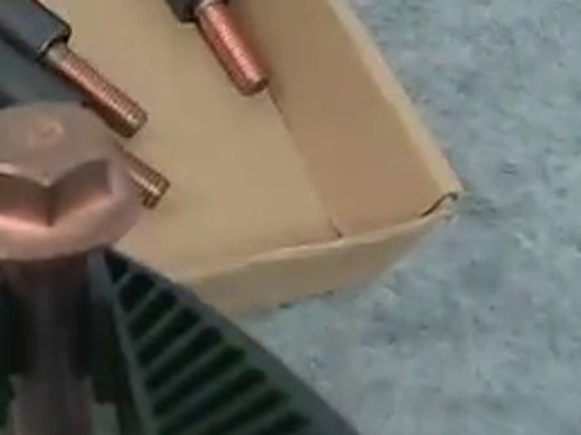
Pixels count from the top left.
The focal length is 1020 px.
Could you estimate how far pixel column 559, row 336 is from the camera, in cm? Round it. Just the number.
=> 35
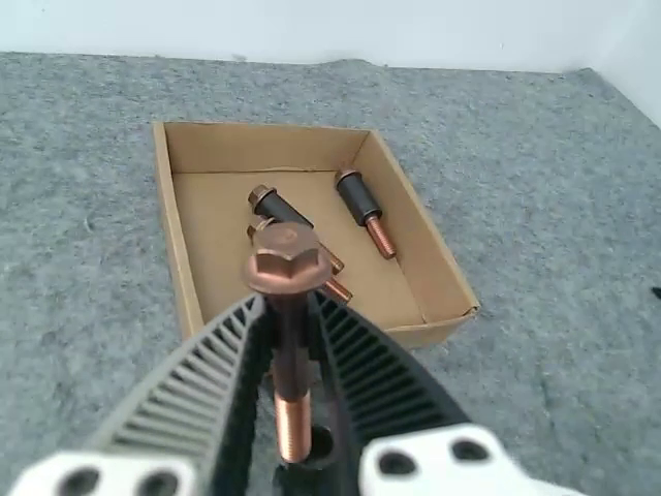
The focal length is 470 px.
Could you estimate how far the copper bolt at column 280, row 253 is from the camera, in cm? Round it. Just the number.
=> 11
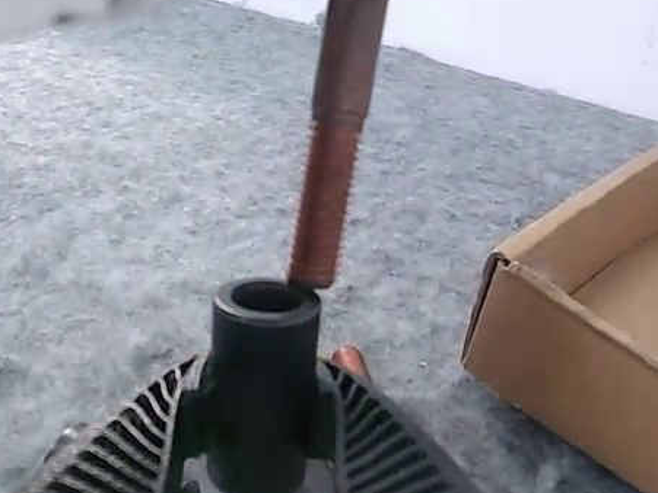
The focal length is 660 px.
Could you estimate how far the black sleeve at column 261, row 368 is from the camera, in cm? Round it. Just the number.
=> 11
